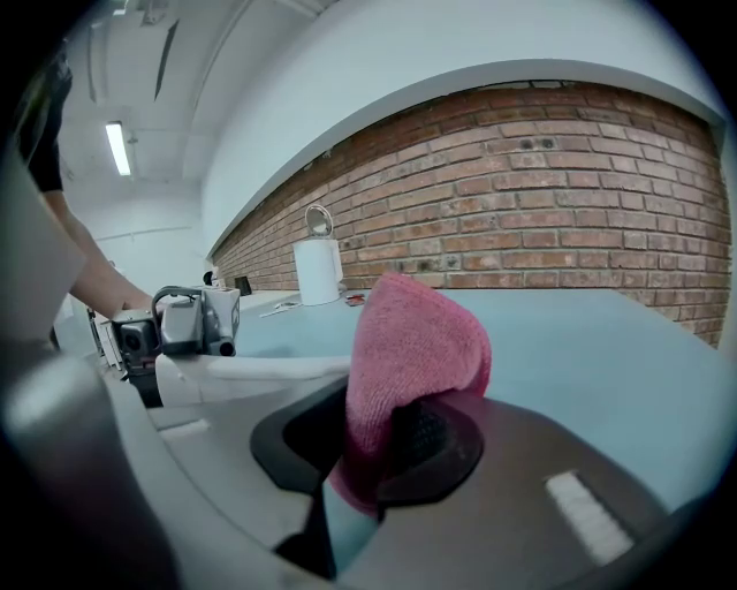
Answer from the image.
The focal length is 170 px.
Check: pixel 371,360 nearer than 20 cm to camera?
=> yes
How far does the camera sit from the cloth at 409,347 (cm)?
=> 8.6 cm
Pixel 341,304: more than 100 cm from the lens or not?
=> no
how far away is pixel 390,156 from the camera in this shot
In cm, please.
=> 55.5 cm
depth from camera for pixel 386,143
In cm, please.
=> 54.9 cm
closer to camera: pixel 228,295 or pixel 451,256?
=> pixel 228,295
